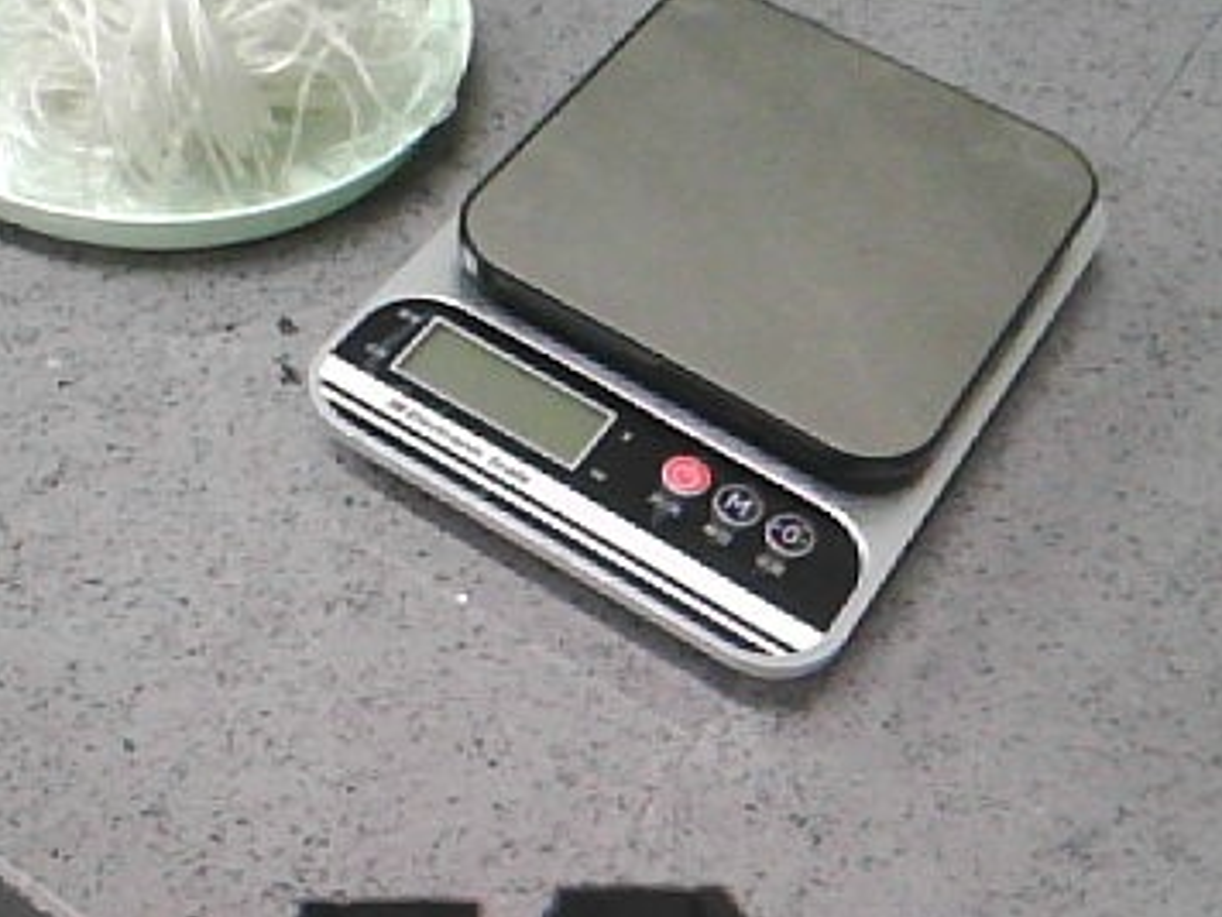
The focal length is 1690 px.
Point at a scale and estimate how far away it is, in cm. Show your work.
Pixel: (705, 345)
Opposite edges: (503, 162), (963, 455)
Apparent size = √((963 - 503)² + (455 - 162)²) = 545 px
Physical size ≈ 14.0 cm
Depth = focal length · physical size / apparent size = 1690 · 14.0 / 545 = 43.4 cm
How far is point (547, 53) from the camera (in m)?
0.531
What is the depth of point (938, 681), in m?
0.407
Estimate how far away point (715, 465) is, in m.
0.411
